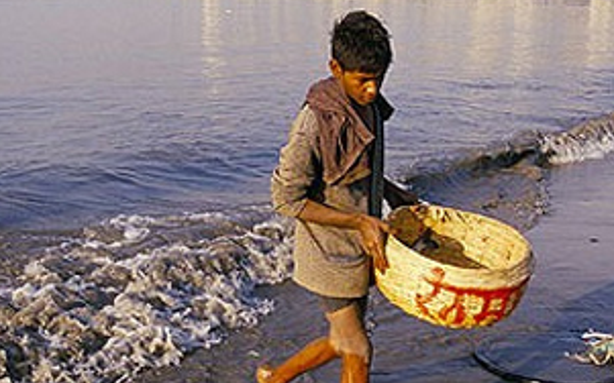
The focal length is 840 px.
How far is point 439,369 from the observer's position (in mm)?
5241

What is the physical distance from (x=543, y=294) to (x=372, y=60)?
383 cm

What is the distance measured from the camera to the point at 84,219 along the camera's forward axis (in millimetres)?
9535

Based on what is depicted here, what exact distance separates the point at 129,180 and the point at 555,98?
12.8 metres

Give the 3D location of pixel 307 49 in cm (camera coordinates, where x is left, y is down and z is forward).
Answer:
(4, -594, 3587)

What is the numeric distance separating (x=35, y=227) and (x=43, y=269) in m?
2.17

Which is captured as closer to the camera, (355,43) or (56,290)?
(355,43)

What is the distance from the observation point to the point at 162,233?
8.75m

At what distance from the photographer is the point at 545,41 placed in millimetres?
40781

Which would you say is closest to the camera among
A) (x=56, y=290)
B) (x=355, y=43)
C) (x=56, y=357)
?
(x=355, y=43)

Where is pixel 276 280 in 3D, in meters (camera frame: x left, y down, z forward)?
(0.27, 0.76, 7.22)

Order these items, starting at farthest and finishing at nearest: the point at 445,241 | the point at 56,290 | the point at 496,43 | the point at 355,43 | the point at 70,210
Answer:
the point at 496,43 → the point at 70,210 → the point at 56,290 → the point at 445,241 → the point at 355,43

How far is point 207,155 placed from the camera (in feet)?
44.4

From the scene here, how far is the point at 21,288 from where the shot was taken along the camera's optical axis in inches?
257

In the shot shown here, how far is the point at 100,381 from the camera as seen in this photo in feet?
16.3

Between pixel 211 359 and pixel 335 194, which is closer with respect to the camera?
pixel 335 194

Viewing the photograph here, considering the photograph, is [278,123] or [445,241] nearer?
[445,241]

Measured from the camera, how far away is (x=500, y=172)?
12813 millimetres

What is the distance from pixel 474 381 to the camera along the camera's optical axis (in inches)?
199

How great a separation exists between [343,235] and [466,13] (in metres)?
76.5

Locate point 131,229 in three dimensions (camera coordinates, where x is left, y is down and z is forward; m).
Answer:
(1.88, 0.41, 8.93)

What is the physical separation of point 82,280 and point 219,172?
5.86m

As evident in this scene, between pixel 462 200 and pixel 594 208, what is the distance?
1.76 m
